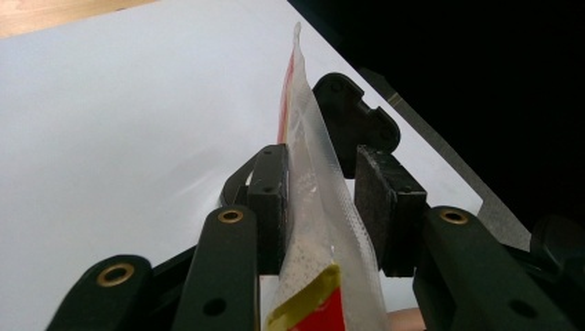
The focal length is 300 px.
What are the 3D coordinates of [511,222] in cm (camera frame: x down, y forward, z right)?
(26.1, 135.4, 99.7)

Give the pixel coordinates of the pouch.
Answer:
(313,200)

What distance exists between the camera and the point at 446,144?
4.441 feet

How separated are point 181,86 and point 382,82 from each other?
117.1cm

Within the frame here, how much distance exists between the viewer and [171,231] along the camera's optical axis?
270 millimetres

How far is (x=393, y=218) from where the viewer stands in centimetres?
7.8

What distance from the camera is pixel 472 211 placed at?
0.43 meters

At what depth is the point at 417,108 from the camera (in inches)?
51.24

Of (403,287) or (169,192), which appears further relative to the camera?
(403,287)

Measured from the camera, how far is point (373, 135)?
8.38 inches

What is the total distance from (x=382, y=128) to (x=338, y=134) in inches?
1.39

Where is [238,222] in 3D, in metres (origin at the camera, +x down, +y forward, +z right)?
(0.014, 0.072, -0.013)

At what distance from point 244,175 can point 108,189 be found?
0.13 meters

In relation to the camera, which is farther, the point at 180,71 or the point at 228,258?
the point at 180,71

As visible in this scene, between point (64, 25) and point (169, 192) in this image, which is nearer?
point (169, 192)

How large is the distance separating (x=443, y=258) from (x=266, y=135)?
0.997 ft

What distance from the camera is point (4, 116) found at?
25.8 centimetres

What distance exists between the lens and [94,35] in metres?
0.33
